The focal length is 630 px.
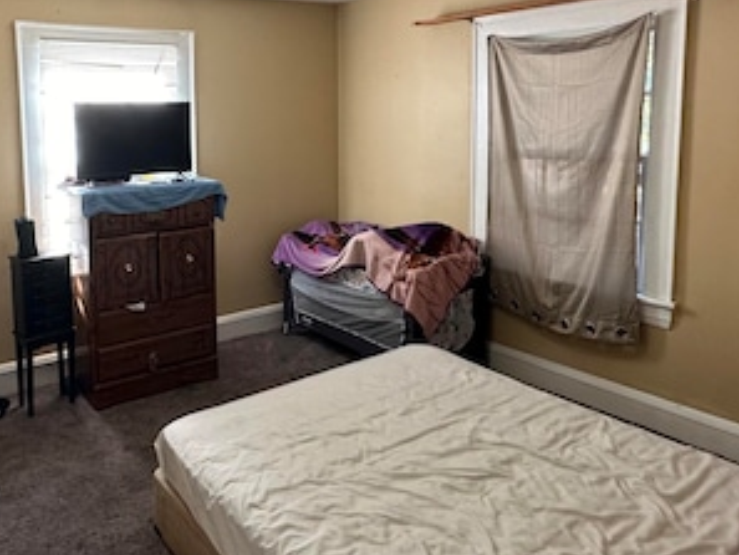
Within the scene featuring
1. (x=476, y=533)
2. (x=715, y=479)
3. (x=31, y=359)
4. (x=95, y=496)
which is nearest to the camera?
(x=476, y=533)

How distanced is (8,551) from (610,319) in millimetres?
2842

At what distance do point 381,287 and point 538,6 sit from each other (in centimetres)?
170

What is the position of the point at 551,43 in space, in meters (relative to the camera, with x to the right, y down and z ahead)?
(0.89, -1.23, 3.34)

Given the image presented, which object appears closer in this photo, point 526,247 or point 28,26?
point 28,26

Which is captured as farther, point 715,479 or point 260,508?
point 715,479

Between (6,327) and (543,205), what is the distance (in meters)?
3.05

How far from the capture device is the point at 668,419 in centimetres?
342

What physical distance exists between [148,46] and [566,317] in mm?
2818

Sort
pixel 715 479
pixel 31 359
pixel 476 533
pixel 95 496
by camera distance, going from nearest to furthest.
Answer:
pixel 476 533 → pixel 715 479 → pixel 95 496 → pixel 31 359

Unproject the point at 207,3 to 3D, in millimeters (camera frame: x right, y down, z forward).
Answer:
(-1050, -1778, 3726)

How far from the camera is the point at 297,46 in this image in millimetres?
4265

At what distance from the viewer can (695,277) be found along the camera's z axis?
3217 mm

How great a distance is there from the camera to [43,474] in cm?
265

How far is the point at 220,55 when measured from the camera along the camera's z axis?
3866mm

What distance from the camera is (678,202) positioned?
317 cm

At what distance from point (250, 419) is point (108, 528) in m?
0.72

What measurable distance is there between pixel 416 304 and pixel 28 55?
2525 millimetres

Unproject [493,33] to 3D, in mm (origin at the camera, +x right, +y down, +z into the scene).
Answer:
(663, -1388, 3564)

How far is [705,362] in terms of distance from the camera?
129 inches

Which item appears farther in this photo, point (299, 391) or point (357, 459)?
point (299, 391)

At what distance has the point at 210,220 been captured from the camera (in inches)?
139

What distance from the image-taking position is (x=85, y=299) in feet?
10.5
